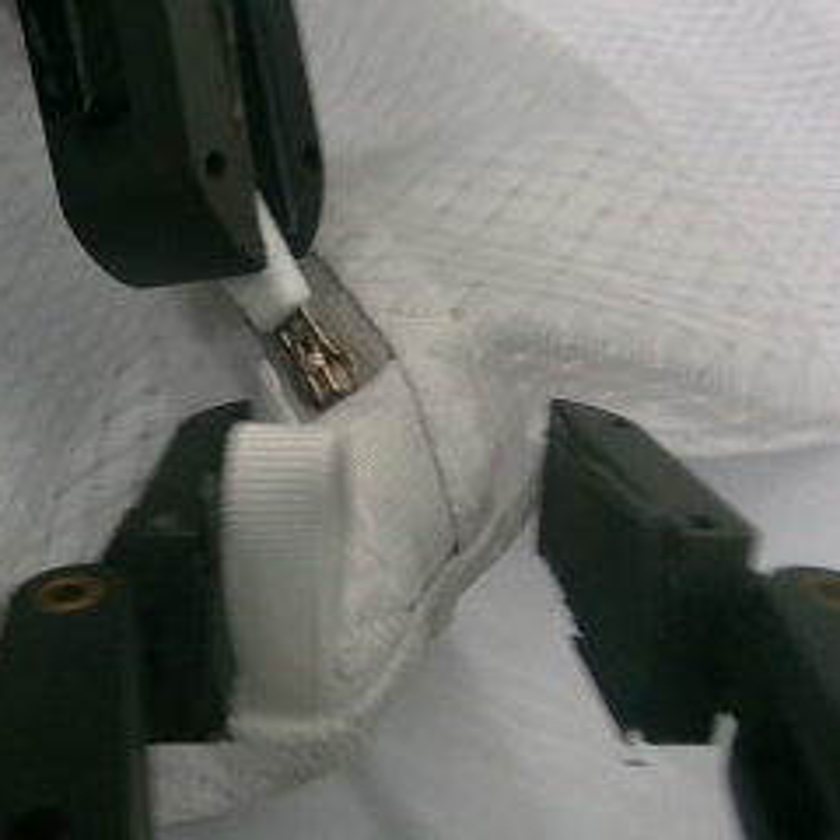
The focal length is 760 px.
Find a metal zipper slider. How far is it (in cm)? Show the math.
Location: (306, 341)
Edges: (297, 314), (338, 396)
Apparent size = sqrt((338 - 297)**2 + (396 - 314)**2) = 92 px
True size ~ 1.6 cm
Distance = focal length * true size / apparent size = 760 * 1.6 / 92 = 13.2 cm
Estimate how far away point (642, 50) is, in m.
0.214
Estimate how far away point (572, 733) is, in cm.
14.1
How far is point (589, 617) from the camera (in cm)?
8.9
